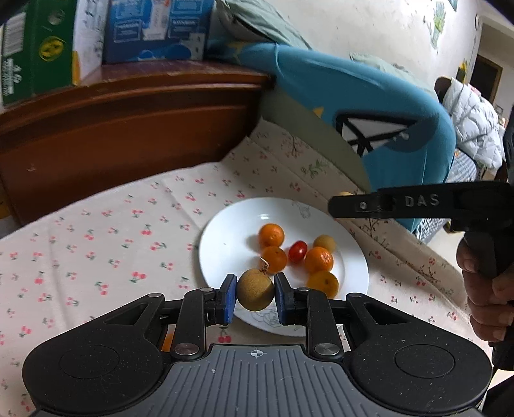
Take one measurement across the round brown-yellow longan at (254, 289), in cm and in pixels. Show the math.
Actual size ≈ 2.4 cm
Opposite edges: (244, 307), (265, 274)
Size in the image = √((265 - 244)² + (307 - 274)²) = 39 px
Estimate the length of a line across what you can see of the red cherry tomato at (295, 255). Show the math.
Actual size ≈ 3.1 cm
Opposite edges: (291, 264), (302, 241)
Size in the image = √((302 - 291)² + (264 - 241)²) = 25 px
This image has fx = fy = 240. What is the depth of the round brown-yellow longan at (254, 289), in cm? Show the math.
Depth = focal length · actual size / size in the image = 240 · 2.4 / 39 = 14.8 cm
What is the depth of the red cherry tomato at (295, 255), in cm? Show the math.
Depth = focal length · actual size / size in the image = 240 · 3.1 / 25 = 29.8 cm
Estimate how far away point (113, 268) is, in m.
0.22
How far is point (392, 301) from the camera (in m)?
0.26
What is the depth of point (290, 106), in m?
0.34
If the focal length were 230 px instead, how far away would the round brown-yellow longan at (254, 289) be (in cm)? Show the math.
Depth = focal length · actual size / size in the image = 230 · 2.4 / 39 = 14.2 cm
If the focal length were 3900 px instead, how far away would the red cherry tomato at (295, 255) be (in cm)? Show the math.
Depth = focal length · actual size / size in the image = 3900 · 3.1 / 25 = 483.6 cm
